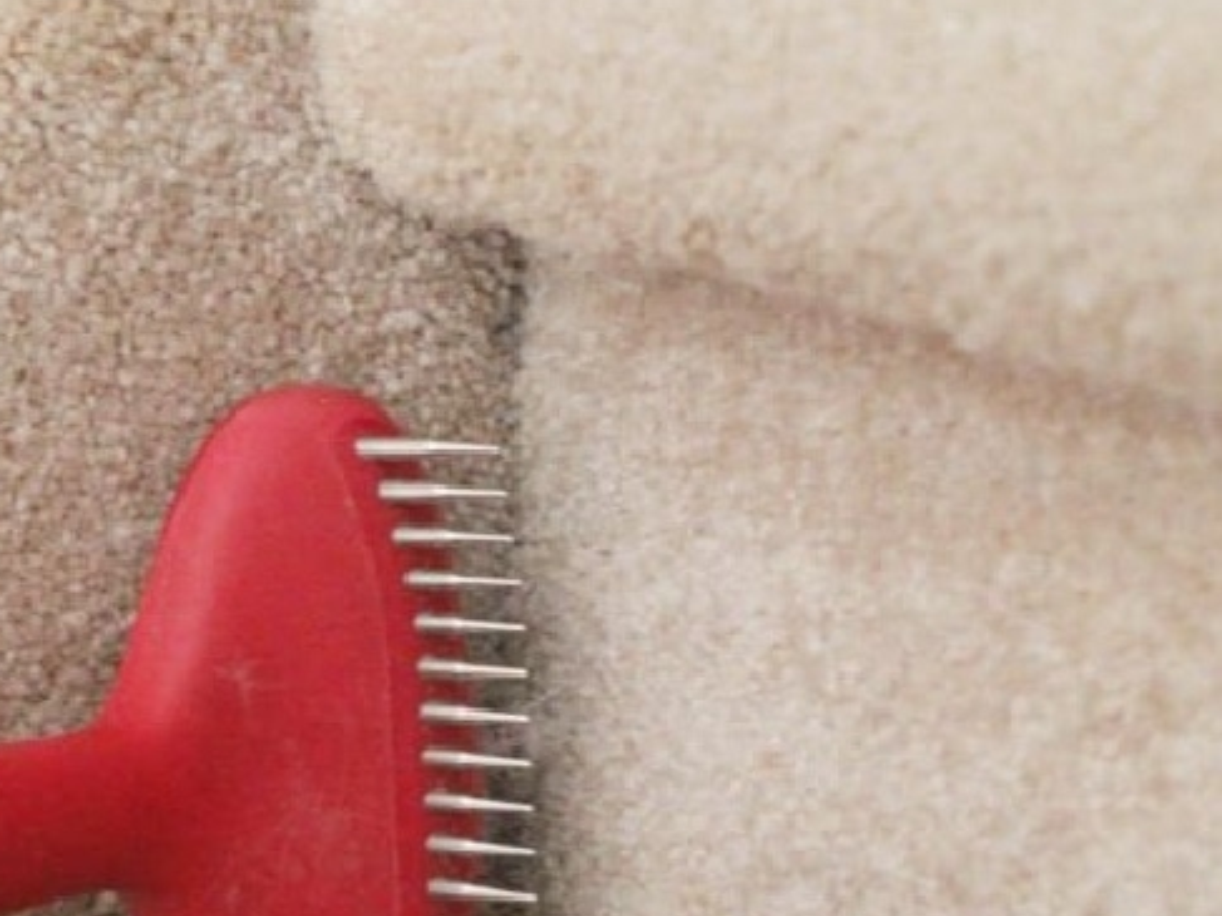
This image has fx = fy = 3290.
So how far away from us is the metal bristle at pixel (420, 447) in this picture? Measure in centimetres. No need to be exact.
44

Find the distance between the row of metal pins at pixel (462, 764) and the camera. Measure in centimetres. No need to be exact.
44

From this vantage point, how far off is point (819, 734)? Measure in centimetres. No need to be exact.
42

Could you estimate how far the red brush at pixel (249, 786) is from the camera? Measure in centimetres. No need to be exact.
44

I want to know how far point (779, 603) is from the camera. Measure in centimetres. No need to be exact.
43

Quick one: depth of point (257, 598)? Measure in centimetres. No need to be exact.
44

